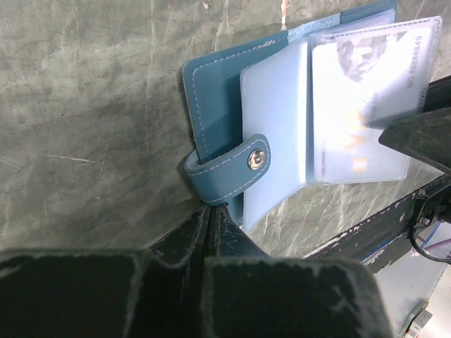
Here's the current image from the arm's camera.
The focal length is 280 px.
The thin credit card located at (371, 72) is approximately 5.5 cm in width.
